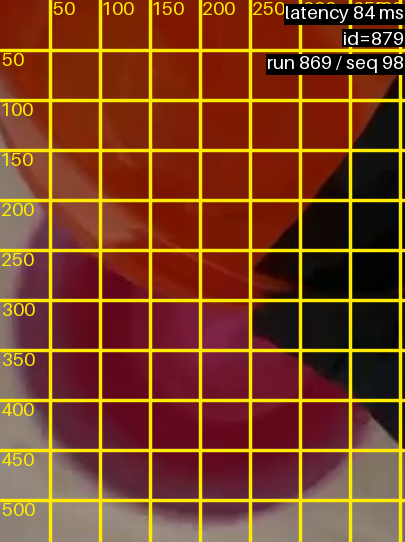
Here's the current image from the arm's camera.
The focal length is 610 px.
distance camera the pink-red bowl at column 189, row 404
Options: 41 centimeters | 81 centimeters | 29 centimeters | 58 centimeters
29 centimeters
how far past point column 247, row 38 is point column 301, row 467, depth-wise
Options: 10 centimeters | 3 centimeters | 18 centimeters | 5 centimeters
10 centimeters
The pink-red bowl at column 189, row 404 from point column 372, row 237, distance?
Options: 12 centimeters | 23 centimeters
23 centimeters
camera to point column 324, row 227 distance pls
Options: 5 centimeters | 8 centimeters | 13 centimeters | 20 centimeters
8 centimeters
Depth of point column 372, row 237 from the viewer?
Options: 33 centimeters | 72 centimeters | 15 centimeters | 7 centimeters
7 centimeters
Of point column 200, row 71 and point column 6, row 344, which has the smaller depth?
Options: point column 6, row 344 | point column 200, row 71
point column 200, row 71
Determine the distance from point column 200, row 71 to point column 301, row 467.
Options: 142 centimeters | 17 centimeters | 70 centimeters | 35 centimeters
17 centimeters
